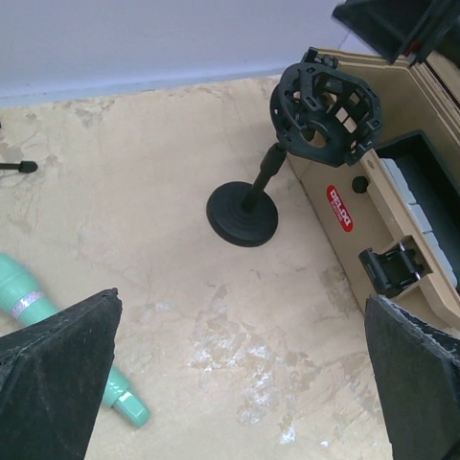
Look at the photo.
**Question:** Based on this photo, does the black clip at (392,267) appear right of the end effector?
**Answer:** yes

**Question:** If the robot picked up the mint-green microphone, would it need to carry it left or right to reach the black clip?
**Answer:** right

